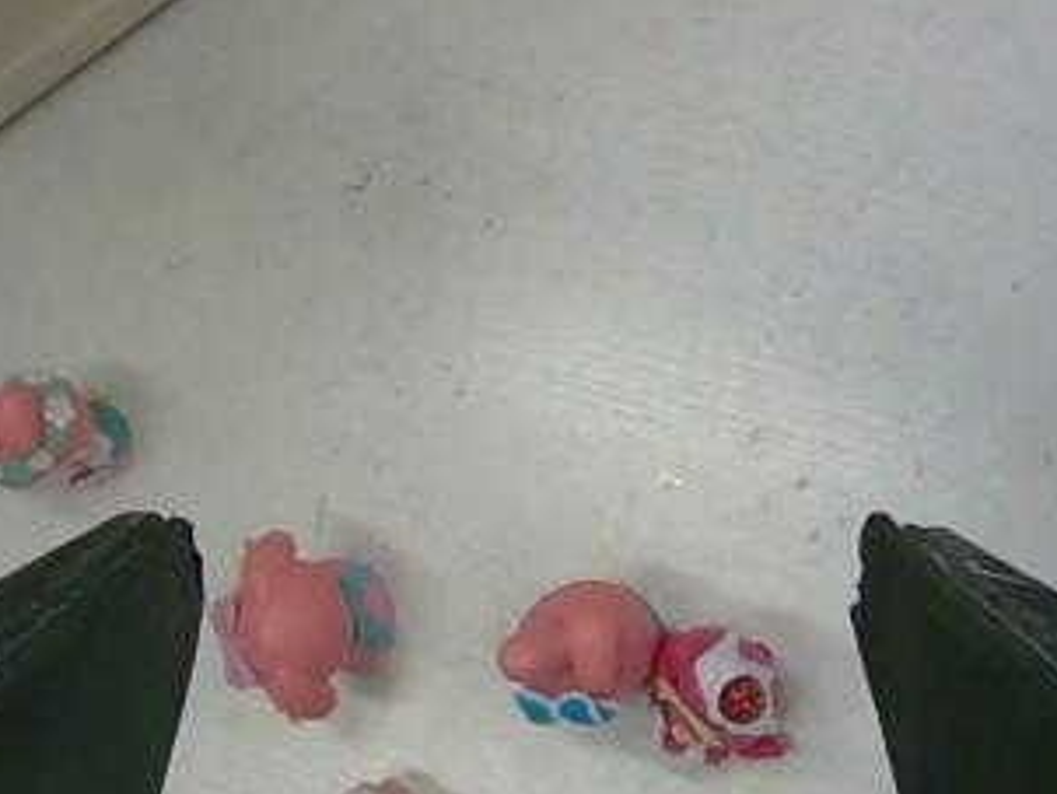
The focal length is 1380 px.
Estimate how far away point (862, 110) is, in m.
0.477
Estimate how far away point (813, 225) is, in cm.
47.1
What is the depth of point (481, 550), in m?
0.472
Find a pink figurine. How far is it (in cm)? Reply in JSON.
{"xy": [299, 620], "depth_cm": 42.7}
